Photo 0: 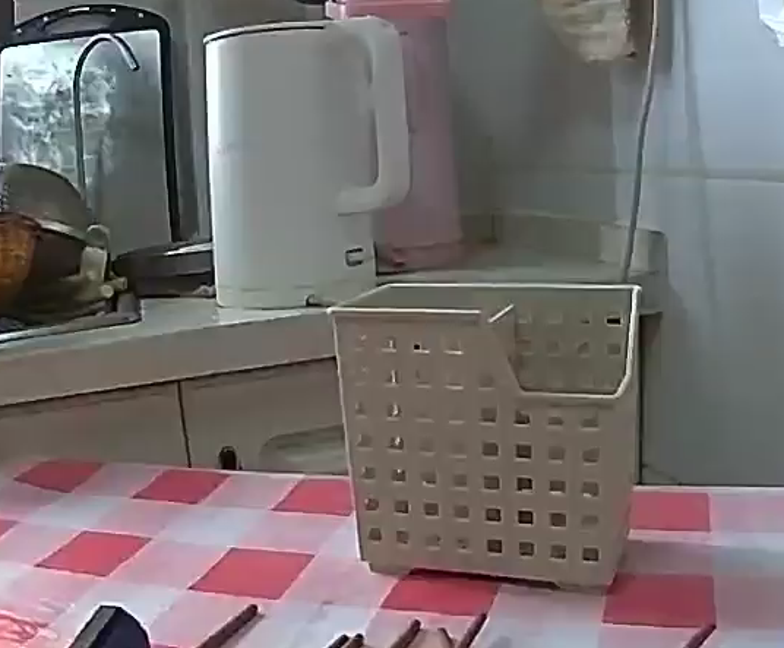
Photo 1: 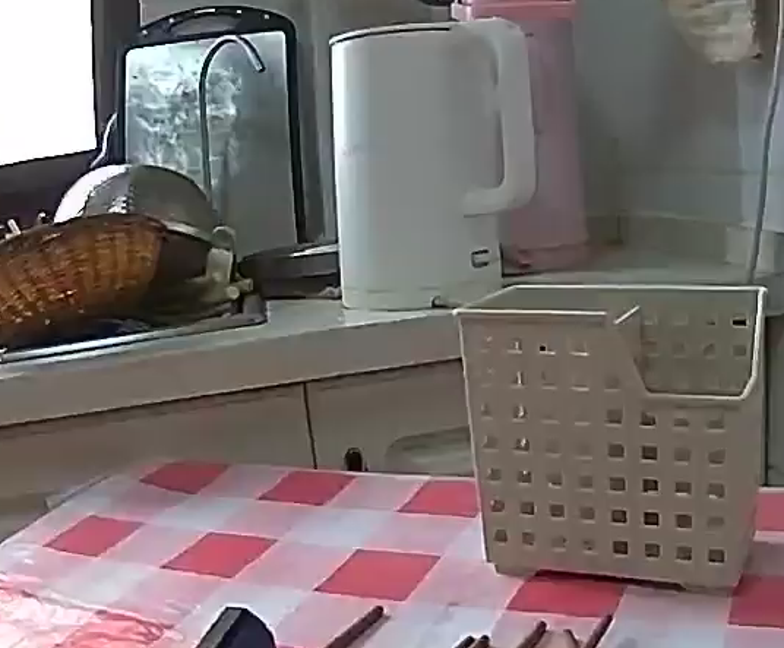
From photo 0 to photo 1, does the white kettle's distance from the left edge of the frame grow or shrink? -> Grow.
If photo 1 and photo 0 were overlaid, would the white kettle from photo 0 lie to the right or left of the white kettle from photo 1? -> Left.
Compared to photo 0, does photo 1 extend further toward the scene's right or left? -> Left.
